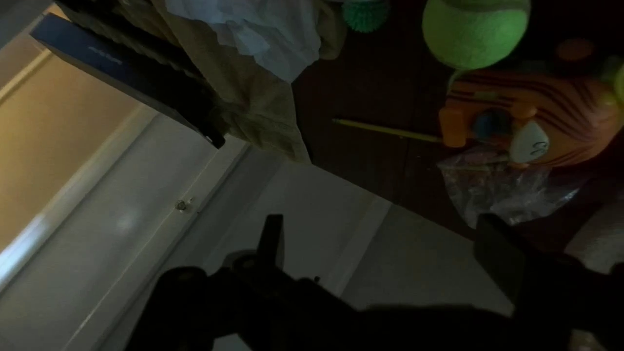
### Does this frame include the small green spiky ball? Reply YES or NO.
YES

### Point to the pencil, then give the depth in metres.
(387, 130), 0.46 m

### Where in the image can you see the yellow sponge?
Not in the image

